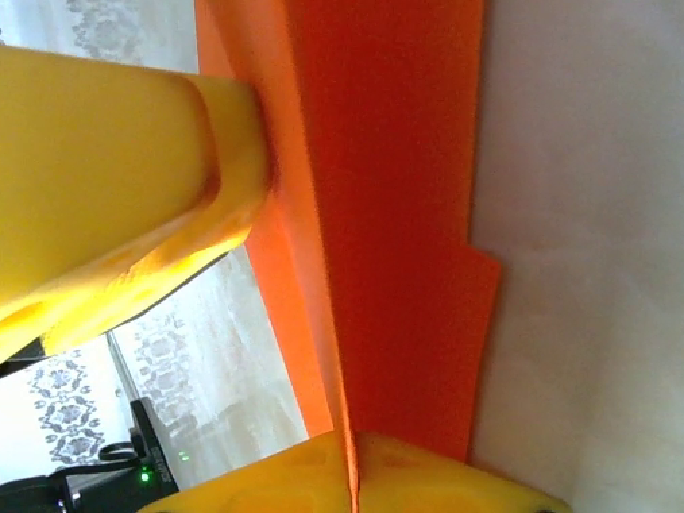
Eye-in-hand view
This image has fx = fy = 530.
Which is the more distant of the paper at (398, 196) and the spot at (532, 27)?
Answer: paper at (398, 196)
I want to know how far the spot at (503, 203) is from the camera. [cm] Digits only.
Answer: 6.2
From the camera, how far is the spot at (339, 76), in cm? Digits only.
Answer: 8.5
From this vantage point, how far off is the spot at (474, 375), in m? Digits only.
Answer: 0.074
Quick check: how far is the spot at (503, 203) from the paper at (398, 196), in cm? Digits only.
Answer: 2.3
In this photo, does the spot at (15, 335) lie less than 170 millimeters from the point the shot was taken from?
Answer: yes
